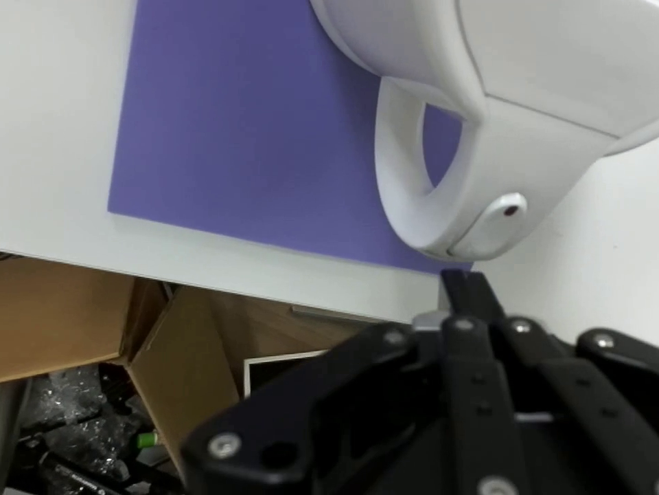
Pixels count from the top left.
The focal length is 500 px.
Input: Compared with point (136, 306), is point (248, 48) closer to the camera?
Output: Yes.
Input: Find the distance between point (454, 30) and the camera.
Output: Estimated at 12.8 centimetres.
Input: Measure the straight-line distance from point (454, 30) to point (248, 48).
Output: approx 18.9 centimetres
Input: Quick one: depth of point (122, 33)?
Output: 27.8 centimetres.
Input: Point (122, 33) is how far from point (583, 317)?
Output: That's roughly 40.9 centimetres.
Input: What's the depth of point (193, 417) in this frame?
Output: I'd estimate 83.3 centimetres.
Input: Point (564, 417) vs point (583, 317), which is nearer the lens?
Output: Point (564, 417) is nearer.
